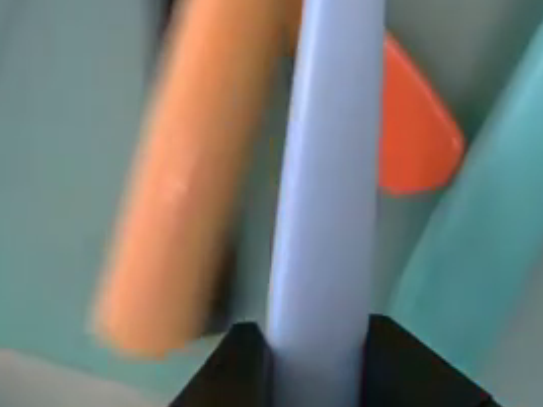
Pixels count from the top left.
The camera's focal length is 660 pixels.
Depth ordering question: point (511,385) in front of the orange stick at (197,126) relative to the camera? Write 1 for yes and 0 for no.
0
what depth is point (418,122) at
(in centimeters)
11.2 cm
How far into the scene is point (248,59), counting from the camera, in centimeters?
10.7 cm
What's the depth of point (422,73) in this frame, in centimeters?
11.0 cm
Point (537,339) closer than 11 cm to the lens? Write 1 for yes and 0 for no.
0
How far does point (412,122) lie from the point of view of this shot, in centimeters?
11.2 cm
